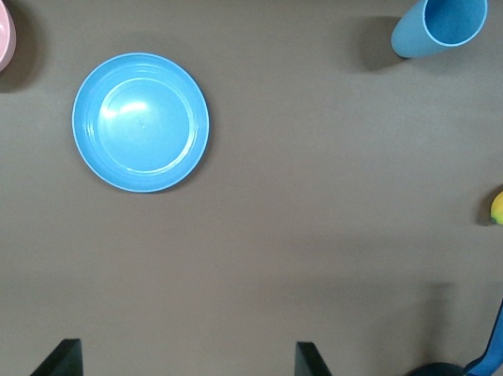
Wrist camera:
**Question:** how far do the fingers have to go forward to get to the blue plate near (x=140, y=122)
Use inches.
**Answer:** 15.8 inches

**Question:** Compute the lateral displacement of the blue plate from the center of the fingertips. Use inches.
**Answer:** left by 3.8 inches

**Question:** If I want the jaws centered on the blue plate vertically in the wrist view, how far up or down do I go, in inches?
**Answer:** up by 6.3 inches

